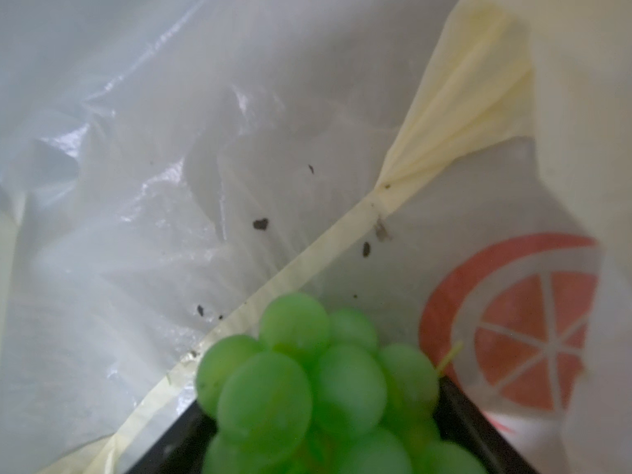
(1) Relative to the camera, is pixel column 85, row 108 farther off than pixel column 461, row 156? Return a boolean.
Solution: True
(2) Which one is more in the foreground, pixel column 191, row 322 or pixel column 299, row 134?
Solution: Pixel column 299, row 134.
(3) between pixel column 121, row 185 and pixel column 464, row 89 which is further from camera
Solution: Pixel column 121, row 185.
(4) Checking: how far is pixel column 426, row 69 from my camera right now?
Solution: About 72 millimeters.
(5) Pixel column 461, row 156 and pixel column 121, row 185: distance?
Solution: About 112 millimeters.
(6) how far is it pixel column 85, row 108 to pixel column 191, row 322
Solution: About 79 millimeters.
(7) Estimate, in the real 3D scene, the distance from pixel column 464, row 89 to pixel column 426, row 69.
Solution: About 11 millimeters.
